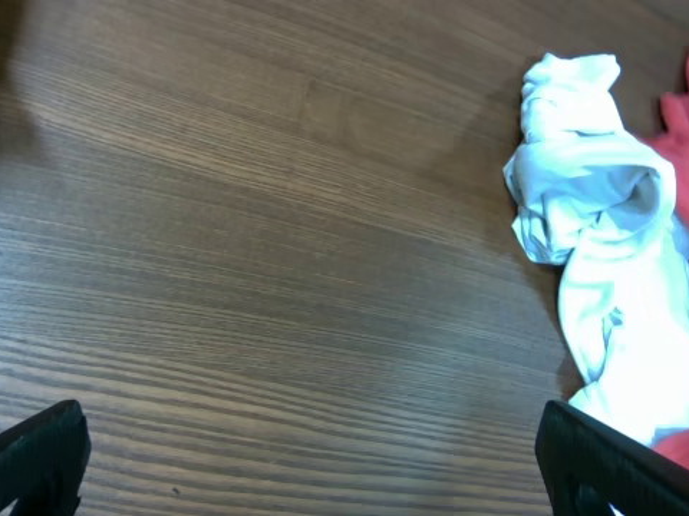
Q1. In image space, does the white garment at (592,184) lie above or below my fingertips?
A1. Above.

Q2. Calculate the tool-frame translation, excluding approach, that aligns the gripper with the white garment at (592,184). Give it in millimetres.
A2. 218 mm right, 35 mm down.

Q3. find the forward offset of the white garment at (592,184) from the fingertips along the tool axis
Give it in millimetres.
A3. 285 mm.

